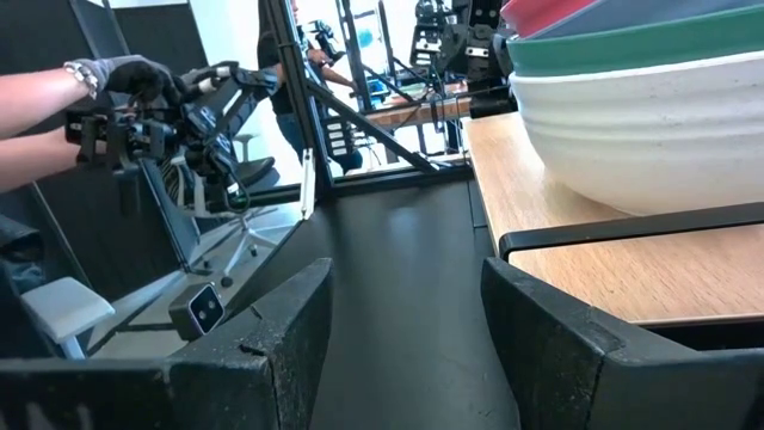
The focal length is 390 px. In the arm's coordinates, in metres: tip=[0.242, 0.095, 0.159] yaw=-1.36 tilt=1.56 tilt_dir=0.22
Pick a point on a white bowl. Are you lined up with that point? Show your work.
White bowl: pixel (646, 131)
Going straight down, the gripper lands: below the picture
Offset right in the picture ≈ 0.100 m
Offset up in the picture ≈ 0.063 m
Picture right, in the arm's axes = (cos(yaw), sin(yaw)) = (cos(-1.36), sin(-1.36)) = (0.209, -0.978)
Picture up, in the arm's axes = (-sin(yaw), cos(yaw)) = (0.978, 0.209)
Move = offset right * picture right + offset up * picture up = 0.100 * (0.209, -0.978) + 0.063 * (0.978, 0.209) = (0.083, -0.085) m
Goal = tip + move = (0.242, 0.095) + (0.083, -0.085) = (0.325, 0.010) m
Distance to move = sqrt(0.083^2 + (-0.085)^2) = 0.119 m
Lined up (within 0.02 m)? 0.119 >= 0.02, so no
